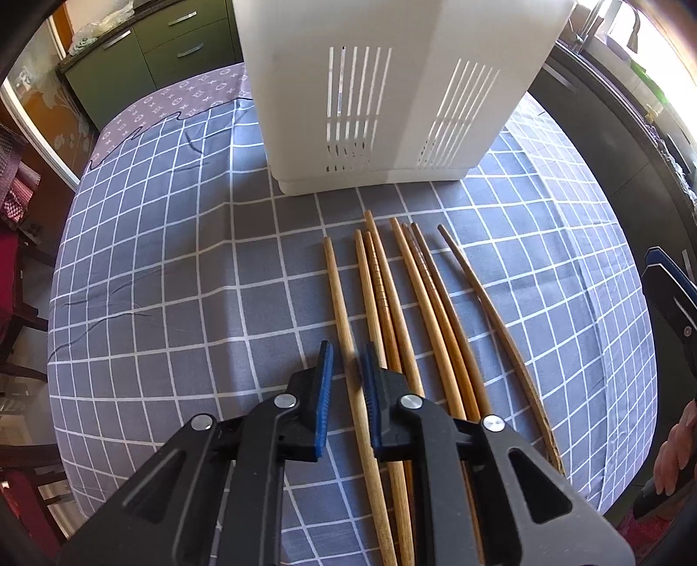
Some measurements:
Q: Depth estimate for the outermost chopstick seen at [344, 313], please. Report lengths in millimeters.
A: 135 mm
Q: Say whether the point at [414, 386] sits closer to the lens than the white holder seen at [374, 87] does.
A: no
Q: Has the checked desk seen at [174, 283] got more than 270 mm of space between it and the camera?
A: no
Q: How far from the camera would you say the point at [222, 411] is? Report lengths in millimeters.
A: 116 mm
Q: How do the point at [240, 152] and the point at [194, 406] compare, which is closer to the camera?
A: the point at [194, 406]
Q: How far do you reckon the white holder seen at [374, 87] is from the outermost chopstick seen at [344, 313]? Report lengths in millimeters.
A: 107 mm
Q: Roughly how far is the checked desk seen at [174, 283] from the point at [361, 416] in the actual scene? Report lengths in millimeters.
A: 127 mm
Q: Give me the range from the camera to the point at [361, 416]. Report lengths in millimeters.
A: 119 mm
